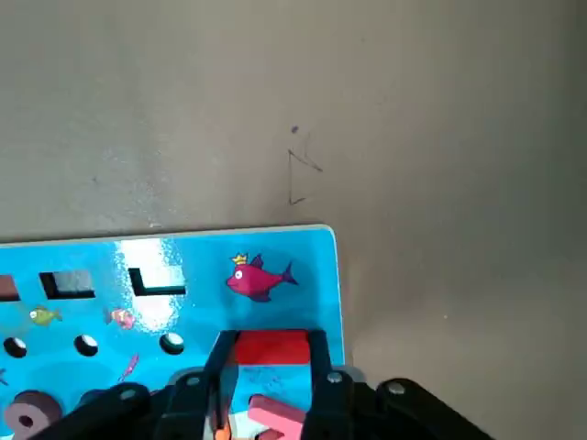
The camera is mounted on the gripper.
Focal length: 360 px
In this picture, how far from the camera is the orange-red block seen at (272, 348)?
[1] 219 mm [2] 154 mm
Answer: 2
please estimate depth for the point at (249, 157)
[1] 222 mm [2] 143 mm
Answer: 2
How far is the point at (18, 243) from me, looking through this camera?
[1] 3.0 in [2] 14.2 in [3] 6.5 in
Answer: 3
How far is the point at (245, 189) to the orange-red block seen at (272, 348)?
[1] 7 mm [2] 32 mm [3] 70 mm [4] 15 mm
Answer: 3
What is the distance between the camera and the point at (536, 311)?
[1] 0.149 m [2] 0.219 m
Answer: 1
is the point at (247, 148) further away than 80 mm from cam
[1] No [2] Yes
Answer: 2
